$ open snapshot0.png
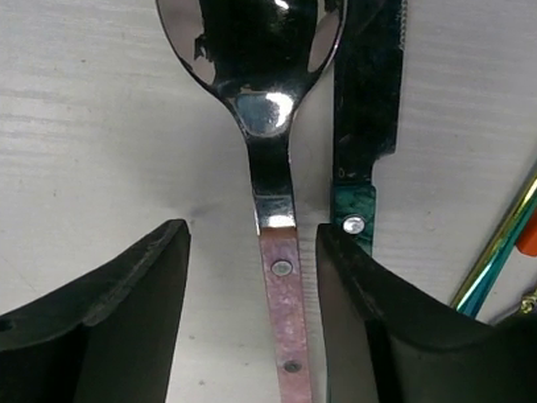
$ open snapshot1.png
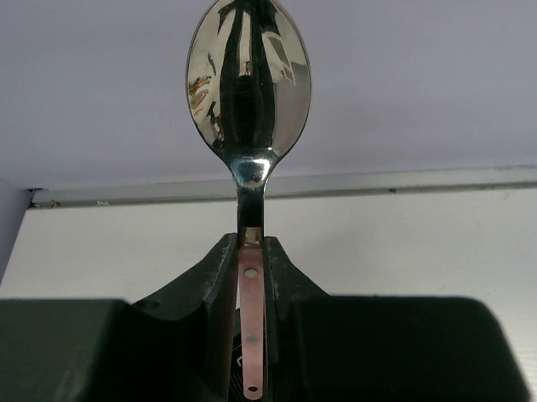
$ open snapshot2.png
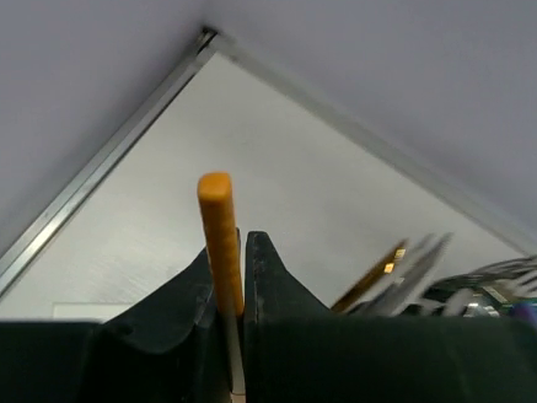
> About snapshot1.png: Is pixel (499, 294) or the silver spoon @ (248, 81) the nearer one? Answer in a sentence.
Out of pixel (499, 294) and the silver spoon @ (248, 81), closest to the camera is the silver spoon @ (248, 81).
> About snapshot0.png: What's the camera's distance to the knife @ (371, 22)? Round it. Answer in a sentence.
The knife @ (371, 22) appears at a camera distance of 12 cm.
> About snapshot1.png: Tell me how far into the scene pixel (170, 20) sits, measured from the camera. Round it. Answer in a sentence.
The depth of pixel (170, 20) is 23 cm.
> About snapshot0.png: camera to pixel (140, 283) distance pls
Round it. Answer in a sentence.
The z-distance from the camera to pixel (140, 283) is 10 cm.
